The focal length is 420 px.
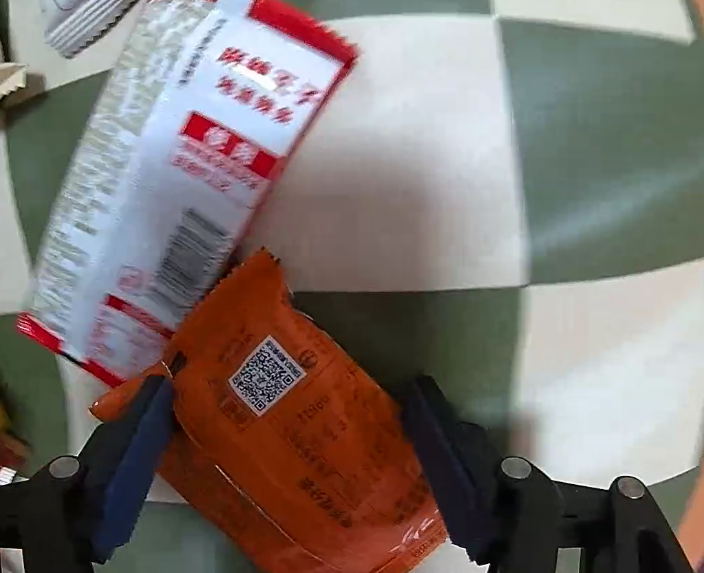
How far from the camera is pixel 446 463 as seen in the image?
2.81 inches

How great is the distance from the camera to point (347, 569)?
88 mm

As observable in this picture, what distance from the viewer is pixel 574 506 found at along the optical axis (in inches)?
2.21

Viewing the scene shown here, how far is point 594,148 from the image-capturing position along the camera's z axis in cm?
8.4

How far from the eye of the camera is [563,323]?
0.293 feet

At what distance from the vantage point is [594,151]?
0.277ft

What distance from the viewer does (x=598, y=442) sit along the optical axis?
3.59 inches

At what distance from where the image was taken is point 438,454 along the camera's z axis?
7.5 centimetres

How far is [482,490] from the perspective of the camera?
0.06 meters
